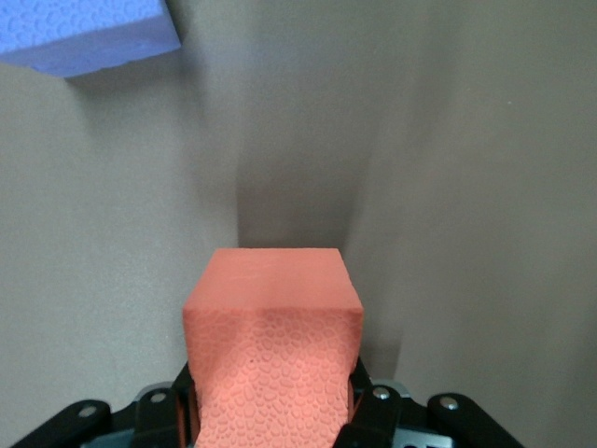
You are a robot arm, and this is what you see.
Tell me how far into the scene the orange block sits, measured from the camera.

0.118 m

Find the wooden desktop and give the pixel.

I don't see the wooden desktop anywhere in the frame.

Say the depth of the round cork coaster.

I don't see the round cork coaster anywhere in the frame.

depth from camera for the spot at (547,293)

0.266 m

